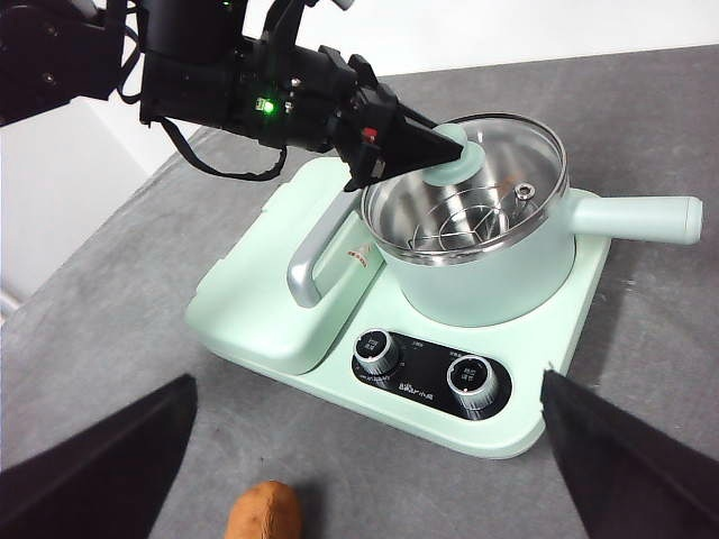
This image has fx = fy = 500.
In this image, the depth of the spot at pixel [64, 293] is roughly 79.6cm.
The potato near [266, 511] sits 37.2cm from the camera.
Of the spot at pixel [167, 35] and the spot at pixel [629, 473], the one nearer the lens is the spot at pixel [629, 473].
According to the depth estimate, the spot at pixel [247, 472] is 46.2cm from the camera.
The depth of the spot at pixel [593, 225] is 35.8cm.
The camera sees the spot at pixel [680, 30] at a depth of 61.4cm.
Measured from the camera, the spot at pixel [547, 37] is 70.2cm away.
